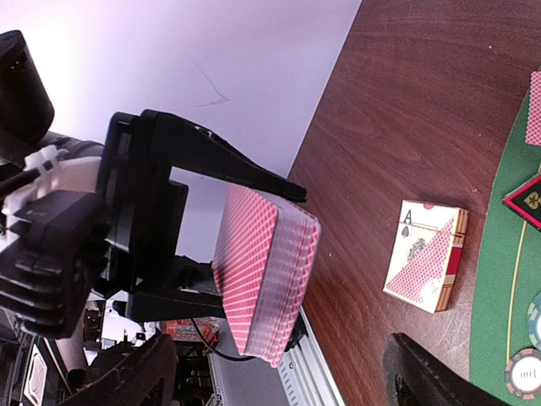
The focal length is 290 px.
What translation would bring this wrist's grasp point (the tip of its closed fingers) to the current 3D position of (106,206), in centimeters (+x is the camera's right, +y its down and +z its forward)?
(-6.4, -5.2, 0.2)

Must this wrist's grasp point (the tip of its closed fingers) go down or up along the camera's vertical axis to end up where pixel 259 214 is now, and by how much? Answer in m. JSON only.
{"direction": "up", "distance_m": 0.049}

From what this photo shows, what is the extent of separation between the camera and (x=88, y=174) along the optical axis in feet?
0.382

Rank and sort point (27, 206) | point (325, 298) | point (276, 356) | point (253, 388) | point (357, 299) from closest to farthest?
point (27, 206) < point (276, 356) < point (357, 299) < point (325, 298) < point (253, 388)

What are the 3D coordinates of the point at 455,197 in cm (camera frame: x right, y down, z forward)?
(16.2, -0.3, 22.3)

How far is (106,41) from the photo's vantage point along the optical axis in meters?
0.376

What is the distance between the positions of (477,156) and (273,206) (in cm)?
21.1

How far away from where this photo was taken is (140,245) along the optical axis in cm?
14.0

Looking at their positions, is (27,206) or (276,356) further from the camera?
(276,356)

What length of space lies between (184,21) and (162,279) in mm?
426

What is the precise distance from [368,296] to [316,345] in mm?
126

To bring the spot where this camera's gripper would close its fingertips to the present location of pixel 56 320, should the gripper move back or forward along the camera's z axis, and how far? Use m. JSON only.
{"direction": "back", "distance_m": 0.039}

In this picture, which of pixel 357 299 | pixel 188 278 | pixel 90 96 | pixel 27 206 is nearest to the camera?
pixel 27 206

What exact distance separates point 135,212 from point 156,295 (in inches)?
1.72

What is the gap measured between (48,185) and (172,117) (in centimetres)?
6.3

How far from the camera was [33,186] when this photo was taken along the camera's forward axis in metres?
0.072

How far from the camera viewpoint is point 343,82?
412mm

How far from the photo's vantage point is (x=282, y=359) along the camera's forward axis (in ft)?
1.420

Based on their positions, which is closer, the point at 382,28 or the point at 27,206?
the point at 27,206

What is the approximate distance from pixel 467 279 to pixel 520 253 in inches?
2.11

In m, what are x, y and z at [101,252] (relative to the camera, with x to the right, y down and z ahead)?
(-0.064, 0.019, 0.092)

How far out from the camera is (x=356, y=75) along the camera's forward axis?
0.385 meters

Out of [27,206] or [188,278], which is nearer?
[27,206]

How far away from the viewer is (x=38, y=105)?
11.6 cm

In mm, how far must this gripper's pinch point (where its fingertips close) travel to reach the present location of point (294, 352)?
368

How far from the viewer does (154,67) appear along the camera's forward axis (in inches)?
16.83

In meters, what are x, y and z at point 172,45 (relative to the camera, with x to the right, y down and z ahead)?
(-0.173, -0.262, 0.413)
